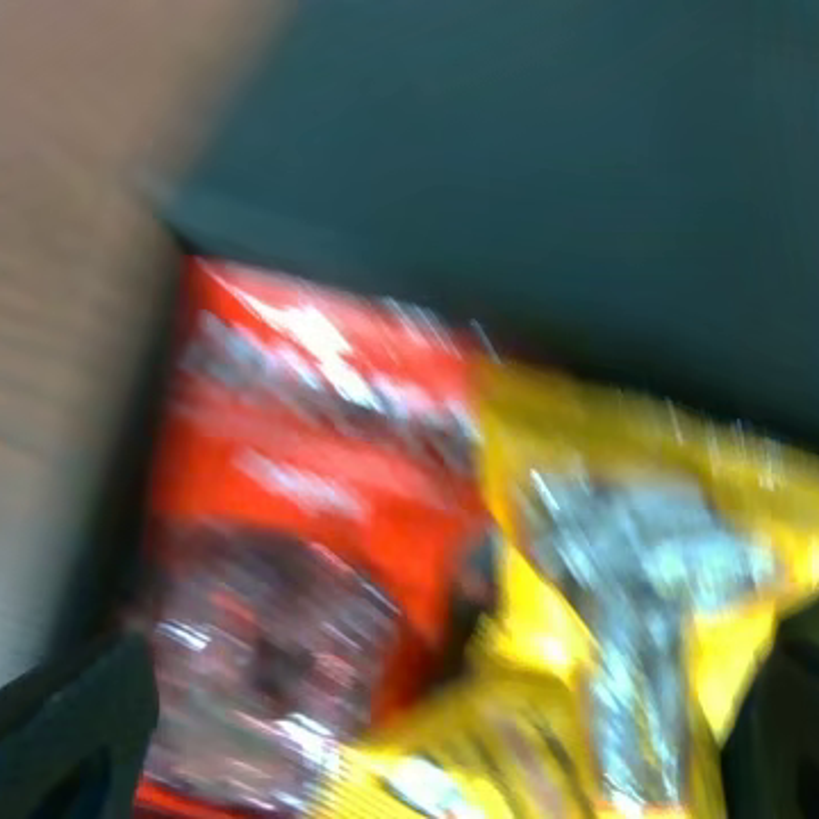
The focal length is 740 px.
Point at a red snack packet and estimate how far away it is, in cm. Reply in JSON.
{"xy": [319, 515], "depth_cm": 20.3}
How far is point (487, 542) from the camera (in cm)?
20.5
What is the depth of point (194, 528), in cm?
20.3
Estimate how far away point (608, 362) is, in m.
0.20
